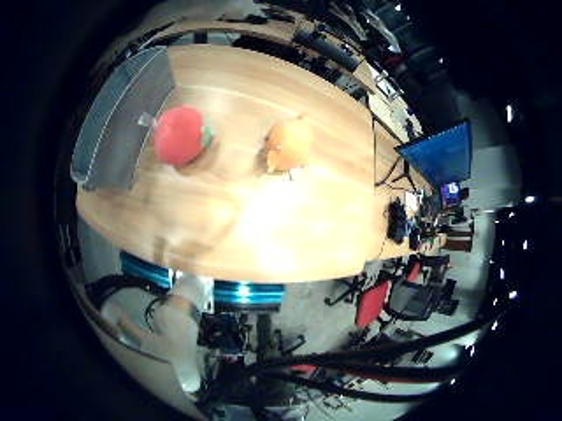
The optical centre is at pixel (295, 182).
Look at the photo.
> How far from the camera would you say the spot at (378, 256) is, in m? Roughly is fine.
approximately 0.54 metres
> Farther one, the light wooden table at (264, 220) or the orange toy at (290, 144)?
the light wooden table
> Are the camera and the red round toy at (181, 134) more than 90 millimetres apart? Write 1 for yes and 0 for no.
1
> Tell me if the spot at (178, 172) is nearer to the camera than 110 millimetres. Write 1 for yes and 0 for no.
0
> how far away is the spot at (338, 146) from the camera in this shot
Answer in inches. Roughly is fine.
approximately 17 inches
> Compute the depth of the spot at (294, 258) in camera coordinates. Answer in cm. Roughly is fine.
approximately 33 centimetres
